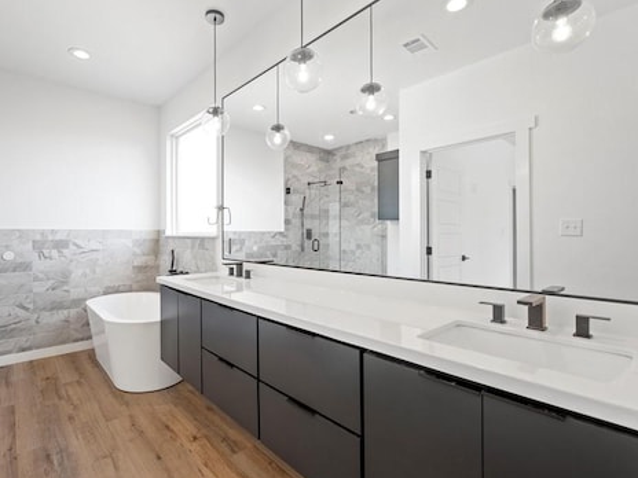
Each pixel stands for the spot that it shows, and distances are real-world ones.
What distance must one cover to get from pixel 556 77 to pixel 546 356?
3.09 feet

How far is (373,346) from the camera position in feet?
3.60

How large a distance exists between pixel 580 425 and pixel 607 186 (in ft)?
2.57

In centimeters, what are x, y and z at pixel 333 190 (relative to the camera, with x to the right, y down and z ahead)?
(7, -30, 203)

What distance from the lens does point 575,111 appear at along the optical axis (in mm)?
1206

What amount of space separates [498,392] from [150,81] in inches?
149

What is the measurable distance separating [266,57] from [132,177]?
2.37 meters

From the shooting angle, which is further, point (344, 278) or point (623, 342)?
point (344, 278)

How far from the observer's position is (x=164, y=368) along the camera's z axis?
2.56m

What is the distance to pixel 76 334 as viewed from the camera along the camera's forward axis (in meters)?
3.32

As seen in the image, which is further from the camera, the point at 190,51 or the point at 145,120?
the point at 145,120

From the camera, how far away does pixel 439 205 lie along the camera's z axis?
1574 millimetres

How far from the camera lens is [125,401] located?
2.33m

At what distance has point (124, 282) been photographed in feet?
12.1

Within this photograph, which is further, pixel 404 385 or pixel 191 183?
pixel 191 183

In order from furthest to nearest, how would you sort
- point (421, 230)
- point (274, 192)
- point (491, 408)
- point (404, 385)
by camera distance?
point (274, 192)
point (421, 230)
point (404, 385)
point (491, 408)

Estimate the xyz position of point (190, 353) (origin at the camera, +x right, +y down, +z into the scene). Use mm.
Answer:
(-849, 746, 2088)

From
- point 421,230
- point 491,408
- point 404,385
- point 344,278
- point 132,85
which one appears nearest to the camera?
point 491,408

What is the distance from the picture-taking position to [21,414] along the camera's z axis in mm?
2094

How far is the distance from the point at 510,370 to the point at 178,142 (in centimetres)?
386

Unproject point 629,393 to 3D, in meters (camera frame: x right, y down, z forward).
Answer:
(0.63, 0.32, 0.76)

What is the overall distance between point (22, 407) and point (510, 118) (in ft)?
11.2

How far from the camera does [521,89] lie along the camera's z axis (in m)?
1.31
